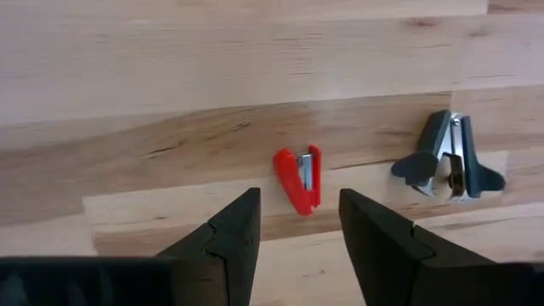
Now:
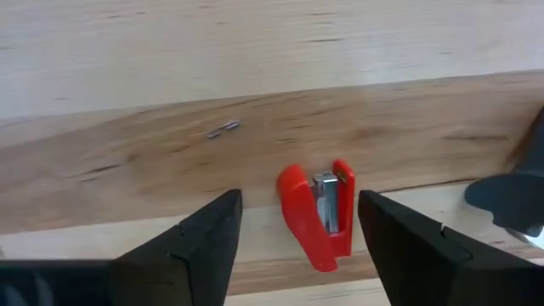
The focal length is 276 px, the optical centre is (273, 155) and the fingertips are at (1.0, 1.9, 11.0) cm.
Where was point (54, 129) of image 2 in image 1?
[134, 125]
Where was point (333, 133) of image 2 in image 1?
[308, 129]
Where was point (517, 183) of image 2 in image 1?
[419, 159]
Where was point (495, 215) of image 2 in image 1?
[407, 179]
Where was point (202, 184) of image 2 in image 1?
[227, 160]
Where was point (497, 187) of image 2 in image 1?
[407, 162]
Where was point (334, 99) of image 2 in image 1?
[307, 108]
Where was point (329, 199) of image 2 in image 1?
[306, 168]
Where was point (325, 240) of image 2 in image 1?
[304, 195]
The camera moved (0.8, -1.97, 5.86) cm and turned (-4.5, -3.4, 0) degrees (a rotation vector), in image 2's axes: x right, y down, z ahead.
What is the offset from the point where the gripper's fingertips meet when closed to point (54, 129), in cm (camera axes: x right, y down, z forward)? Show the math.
Same point in image 1: (134, 125)
Lens distortion: small
With the camera's turn undone = (134, 125) rotated by (4.5, 3.4, 0) degrees = (153, 104)
Shift in x = 153 - 54 = 99 px
Pixels from centre = 153 - 273 = -120 px
Depth = (focal length * move right - pixels from centre * move ahead) / shift = (276 * 0.8 - (-120) * 5.86) / 99 = (220.8 - (-703.2)) / 99 = 924 / 99 = 9.3 cm
Right of the camera = (x - centre x) * depth / focal length = (54 - 273) * 9.3 / 276 = -7.4 cm
Down from the camera = (y - centre y) * depth / focal length = (129 - 155) * 9.3 / 276 = -0.9 cm
Offset = (right, down, depth) - fingertips = (-7.4, -0.9, 9.3) - (1.0, 1.9, 11.0) = (-8.4, -2.8, -1.7) cm
Between the fingers? no
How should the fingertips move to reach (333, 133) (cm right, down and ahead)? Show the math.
Same point in image 1: (308, 129)
Lens distortion: small
With the camera's turn undone = (308, 129) rotated by (4.5, 3.4, 0) degrees = (325, 107)
Shift in y = 107 - 133 = -26 px
Pixels from centre = 107 - 155 = -48 px
Depth = (focal length * move down - pixels from centre * move ahead) / shift = (276 * (-1.97) - (-48) * 5.86) / (-26) = (-543.72 - (-281.28)) / (-26) = -262.44 / (-26) = 10.1 cm
Right of the camera = (x - centre x) * depth / focal length = (333 - 273) * 10.1 / 276 = 2.2 cm
Down from the camera = (y - centre y) * depth / focal length = (133 - 155) * 10.1 / 276 = -0.8 cm
Offset = (right, down, depth) - fingertips = (2.2, -0.8, 10.1) - (1.0, 1.9, 11.0) = (1.2, -2.7, -0.9) cm
Between the fingers? no
